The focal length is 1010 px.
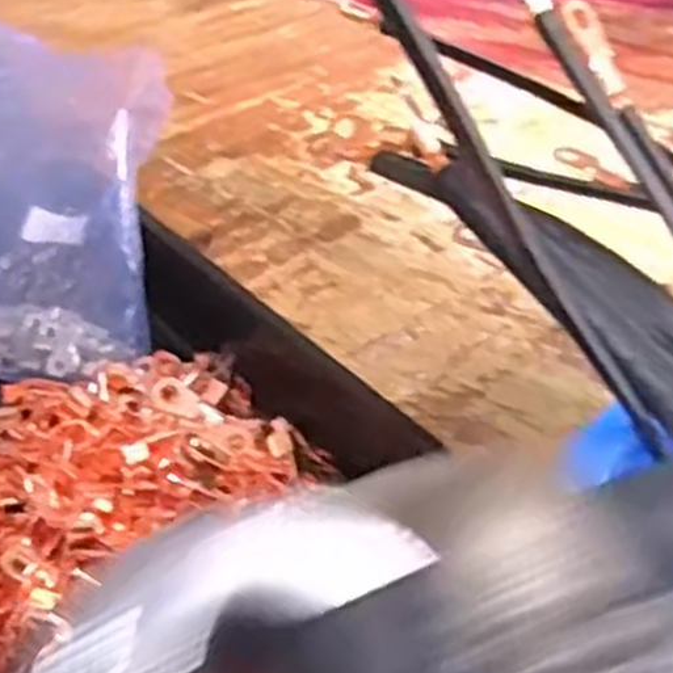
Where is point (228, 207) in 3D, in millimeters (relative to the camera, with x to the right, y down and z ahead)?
(-83, -98, 775)

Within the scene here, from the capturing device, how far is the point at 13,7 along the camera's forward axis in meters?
1.02

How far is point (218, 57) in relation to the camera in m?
1.02

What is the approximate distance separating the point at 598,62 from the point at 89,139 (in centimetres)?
36.9

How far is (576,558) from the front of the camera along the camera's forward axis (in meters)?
0.16

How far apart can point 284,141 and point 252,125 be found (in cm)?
4.4

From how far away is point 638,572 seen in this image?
0.16 m

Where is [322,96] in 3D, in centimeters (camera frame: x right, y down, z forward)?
(-1.6, -22.3, 96.6)

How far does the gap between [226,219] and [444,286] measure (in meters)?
0.17

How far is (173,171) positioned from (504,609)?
691 millimetres

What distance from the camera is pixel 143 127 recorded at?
61.7 cm

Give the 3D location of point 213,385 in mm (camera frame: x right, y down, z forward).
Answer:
(-70, 27, 568)

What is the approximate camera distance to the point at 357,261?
2.405ft

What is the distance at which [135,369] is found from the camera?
1.864 feet

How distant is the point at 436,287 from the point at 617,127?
0.942ft

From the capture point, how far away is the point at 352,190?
822mm

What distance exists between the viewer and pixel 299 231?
30.03 inches

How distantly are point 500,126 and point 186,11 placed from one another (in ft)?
1.26
